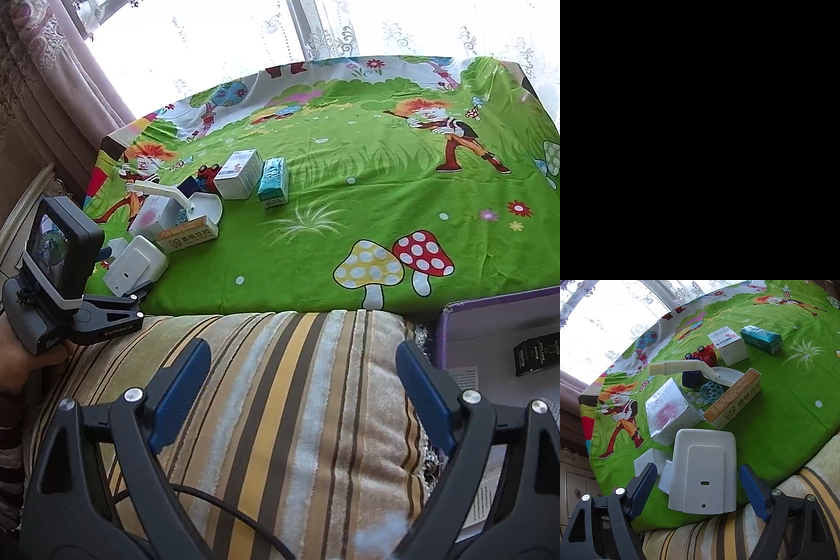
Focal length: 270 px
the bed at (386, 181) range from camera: 28.7 cm.
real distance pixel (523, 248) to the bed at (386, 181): 18.1 cm.
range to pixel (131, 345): 20.9 cm.
